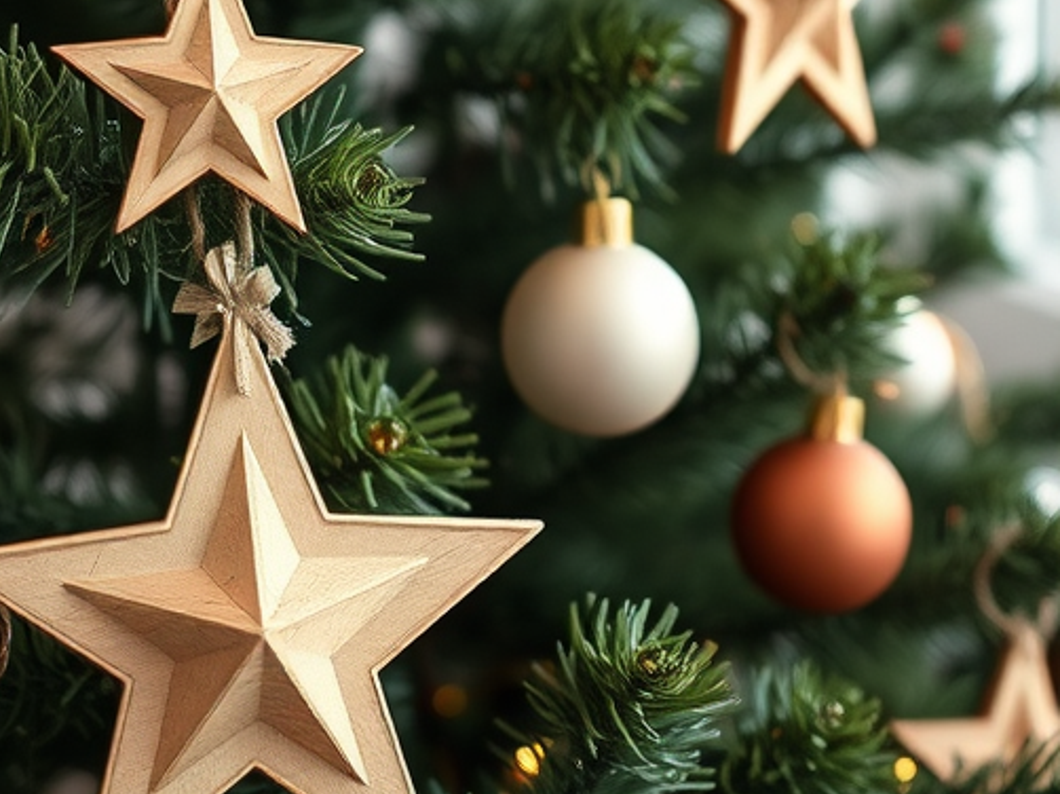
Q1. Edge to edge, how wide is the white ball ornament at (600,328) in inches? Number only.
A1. 2.5

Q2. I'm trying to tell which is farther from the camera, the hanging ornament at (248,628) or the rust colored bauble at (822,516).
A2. rust colored bauble

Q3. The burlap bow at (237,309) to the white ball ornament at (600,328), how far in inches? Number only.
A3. 5.9

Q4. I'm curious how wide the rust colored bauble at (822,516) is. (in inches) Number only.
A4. 2.4

